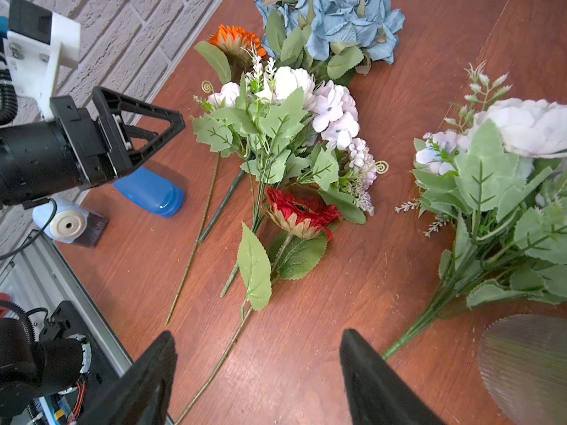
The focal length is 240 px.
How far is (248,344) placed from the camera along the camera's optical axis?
285mm

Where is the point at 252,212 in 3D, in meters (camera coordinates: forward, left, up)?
(0.339, 0.046, 0.000)

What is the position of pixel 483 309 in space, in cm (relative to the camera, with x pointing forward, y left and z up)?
(24.6, -18.3, -8.4)

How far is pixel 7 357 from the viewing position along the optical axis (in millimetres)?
225

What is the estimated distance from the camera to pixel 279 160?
0.296m

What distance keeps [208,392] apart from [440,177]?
33.5 centimetres

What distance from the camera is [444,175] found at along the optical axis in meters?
0.246

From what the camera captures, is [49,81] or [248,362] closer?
[49,81]

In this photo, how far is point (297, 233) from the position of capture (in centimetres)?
26.4

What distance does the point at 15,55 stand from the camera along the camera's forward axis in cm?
15.9

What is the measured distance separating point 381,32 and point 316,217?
0.251 meters

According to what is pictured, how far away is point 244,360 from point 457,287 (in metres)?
0.229

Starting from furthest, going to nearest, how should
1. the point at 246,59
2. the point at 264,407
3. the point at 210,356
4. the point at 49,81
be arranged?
1. the point at 246,59
2. the point at 210,356
3. the point at 264,407
4. the point at 49,81

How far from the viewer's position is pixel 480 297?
217 millimetres

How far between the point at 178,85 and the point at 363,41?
1.202ft

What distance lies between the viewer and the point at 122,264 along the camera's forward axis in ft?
1.218

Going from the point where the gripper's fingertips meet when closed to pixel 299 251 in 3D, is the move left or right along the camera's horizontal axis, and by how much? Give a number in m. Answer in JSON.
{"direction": "right", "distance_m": 0.029}

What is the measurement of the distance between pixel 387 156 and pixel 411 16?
225mm

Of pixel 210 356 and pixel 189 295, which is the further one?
pixel 189 295

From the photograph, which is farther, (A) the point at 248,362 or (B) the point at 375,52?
(B) the point at 375,52

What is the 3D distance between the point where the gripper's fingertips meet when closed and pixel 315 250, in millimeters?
190

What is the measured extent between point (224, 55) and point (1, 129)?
0.966 feet

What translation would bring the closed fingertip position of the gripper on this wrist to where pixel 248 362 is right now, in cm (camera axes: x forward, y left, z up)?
(18.4, 3.0, -11.5)

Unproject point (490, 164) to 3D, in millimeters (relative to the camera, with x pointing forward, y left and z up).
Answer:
(202, -157, 35)

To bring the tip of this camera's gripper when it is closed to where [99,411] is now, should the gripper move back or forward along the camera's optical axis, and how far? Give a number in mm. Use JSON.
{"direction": "back", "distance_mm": 40}

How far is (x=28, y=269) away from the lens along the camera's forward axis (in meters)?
0.426

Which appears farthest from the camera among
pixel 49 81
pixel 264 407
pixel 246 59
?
pixel 246 59
